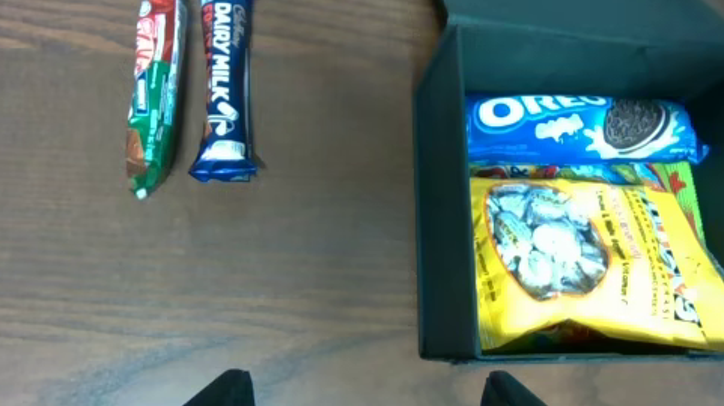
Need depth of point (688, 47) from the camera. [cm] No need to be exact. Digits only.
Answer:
30
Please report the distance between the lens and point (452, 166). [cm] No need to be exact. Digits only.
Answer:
26
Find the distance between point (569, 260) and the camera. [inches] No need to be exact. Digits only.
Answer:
10
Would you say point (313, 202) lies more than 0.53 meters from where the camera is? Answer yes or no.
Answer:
no
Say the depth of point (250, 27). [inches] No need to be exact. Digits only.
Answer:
13
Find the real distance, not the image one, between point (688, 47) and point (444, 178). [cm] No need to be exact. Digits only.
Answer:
18
